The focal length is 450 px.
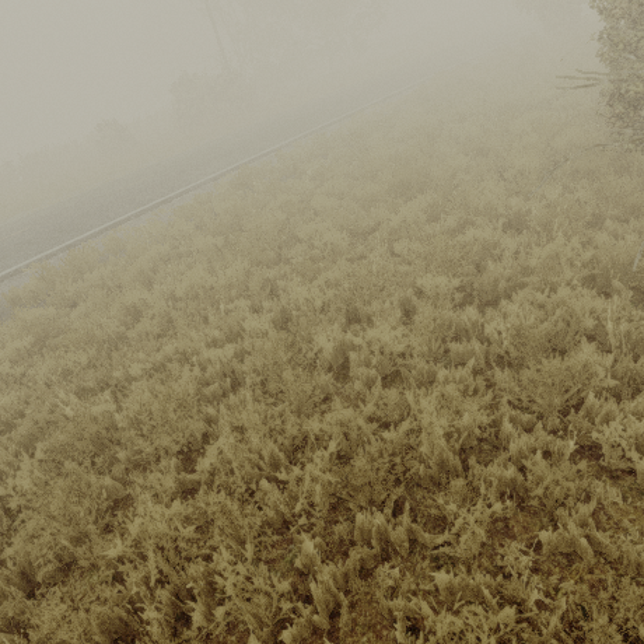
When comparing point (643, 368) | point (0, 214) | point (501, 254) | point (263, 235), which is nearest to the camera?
point (643, 368)

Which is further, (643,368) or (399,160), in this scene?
(399,160)

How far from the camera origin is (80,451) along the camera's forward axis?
4378 millimetres

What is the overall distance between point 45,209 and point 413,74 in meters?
19.8

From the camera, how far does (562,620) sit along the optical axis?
2.92 metres

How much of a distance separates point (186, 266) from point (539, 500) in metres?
6.94

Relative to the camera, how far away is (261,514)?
3.63 metres

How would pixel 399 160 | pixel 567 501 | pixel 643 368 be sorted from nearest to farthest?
pixel 567 501 < pixel 643 368 < pixel 399 160

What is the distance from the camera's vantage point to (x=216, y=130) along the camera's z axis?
87.1 ft

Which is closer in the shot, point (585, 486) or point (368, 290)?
point (585, 486)

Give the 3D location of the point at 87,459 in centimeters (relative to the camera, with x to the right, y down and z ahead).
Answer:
(-257, 149, 480)

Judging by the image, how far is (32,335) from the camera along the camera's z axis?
6.82 metres

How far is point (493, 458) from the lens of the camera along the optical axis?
12.9 feet

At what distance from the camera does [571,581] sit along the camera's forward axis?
3.09m

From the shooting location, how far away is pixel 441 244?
19.2 ft

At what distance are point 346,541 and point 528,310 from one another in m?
3.01

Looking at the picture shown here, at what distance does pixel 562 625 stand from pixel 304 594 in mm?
1589

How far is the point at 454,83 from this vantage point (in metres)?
16.9

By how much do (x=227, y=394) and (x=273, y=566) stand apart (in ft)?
7.23

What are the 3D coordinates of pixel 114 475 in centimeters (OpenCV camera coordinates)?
(-206, 150, 437)

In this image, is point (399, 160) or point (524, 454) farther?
point (399, 160)

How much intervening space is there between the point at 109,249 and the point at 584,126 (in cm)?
1074

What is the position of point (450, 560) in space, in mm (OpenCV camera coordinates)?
(871, 1645, 3320)
